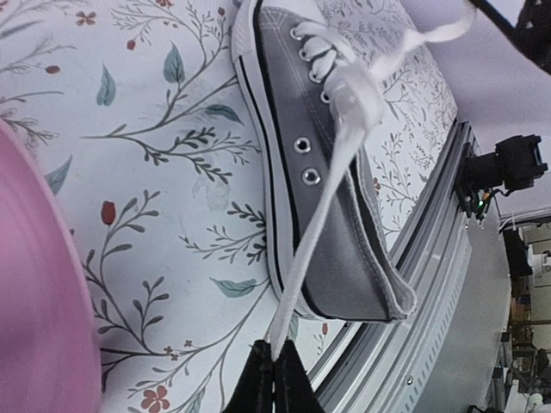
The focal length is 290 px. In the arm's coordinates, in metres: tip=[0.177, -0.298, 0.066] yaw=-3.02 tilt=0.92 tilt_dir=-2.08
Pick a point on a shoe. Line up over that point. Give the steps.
Shoe: pixel (314, 101)
Where the gripper would land: (202, 325)
Error right in the picture ≈ 0.039 m
Error up in the picture ≈ 0.120 m
Picture right, in the arm's axes = (cos(yaw), sin(yaw)) = (cos(-3.02), sin(-3.02)) = (-0.993, -0.121)
Picture up, in the arm's axes = (-sin(yaw), cos(yaw)) = (0.121, -0.993)
Move = error right · picture right + error up · picture up = 0.039 · (-0.993, -0.121) + 0.120 · (0.121, -0.993) = (-0.024, -0.124) m
Goal = tip + move = (0.177, -0.298) + (-0.024, -0.124) = (0.153, -0.422) m
Distance to move = √((-0.024)² + (-0.124)²) = 0.126 m
Lined up before moving (within 0.02 m)? 0.126 ≥ 0.02, so no
